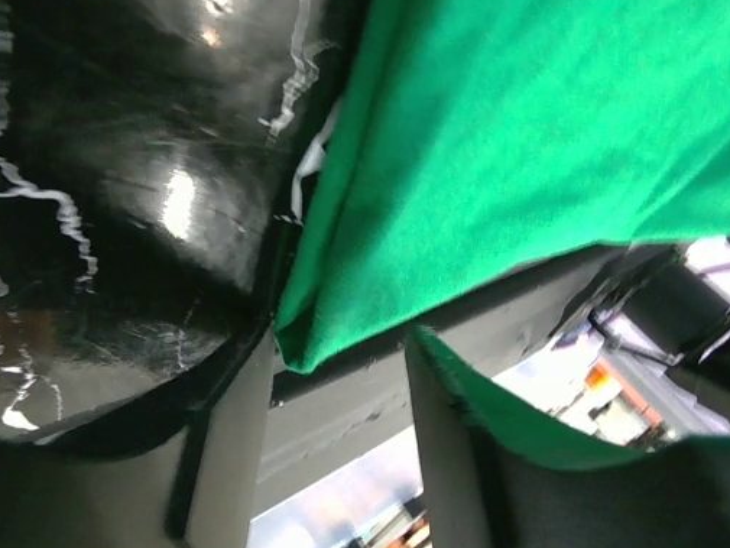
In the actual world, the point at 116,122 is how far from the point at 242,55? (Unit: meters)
0.021m
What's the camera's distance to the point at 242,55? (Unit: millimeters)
84mm
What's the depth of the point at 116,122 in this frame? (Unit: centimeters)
7.9cm
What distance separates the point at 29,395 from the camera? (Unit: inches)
4.4in
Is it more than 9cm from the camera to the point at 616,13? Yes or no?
yes
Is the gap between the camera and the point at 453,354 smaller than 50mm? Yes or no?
no
